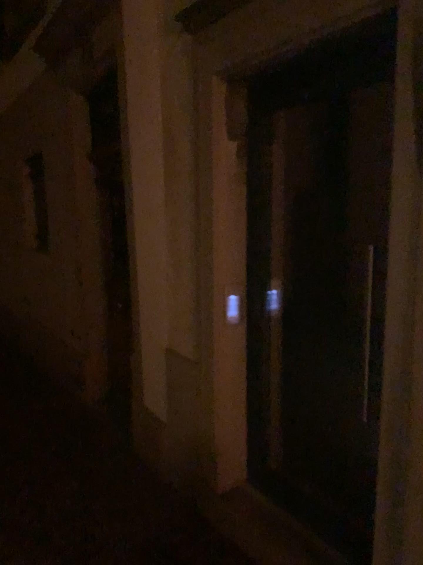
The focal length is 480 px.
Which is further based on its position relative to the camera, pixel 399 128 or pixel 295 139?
pixel 295 139

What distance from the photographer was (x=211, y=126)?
2.10 m

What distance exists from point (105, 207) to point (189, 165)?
160cm

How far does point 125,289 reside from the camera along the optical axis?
12.3 ft

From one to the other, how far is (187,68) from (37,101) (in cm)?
268

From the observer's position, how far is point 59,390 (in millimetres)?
4449

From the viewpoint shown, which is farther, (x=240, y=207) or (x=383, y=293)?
(x=240, y=207)

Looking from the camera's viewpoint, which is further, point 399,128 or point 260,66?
point 260,66

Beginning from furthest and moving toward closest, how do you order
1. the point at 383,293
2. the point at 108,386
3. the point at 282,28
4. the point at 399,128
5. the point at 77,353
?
the point at 77,353, the point at 108,386, the point at 282,28, the point at 383,293, the point at 399,128

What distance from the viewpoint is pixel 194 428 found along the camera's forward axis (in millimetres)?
2471

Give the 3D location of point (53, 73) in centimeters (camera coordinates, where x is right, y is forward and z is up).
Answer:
(-127, 381, 163)

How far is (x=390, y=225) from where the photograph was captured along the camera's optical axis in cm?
136

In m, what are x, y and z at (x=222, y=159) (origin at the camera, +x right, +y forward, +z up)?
(0.05, 2.12, 0.52)

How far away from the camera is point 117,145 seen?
3.33 meters

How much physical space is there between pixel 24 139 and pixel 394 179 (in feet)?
13.9

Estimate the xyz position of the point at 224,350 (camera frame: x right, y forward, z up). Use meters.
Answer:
(0.07, 2.25, -0.35)

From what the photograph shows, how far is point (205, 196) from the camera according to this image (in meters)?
2.18

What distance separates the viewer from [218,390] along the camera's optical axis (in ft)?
7.43

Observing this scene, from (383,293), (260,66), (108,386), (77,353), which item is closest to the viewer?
(383,293)

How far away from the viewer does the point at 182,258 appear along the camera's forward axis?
244 cm

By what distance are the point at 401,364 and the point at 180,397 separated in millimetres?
1448

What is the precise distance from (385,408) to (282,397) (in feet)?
2.50

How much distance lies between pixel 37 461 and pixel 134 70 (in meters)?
2.51
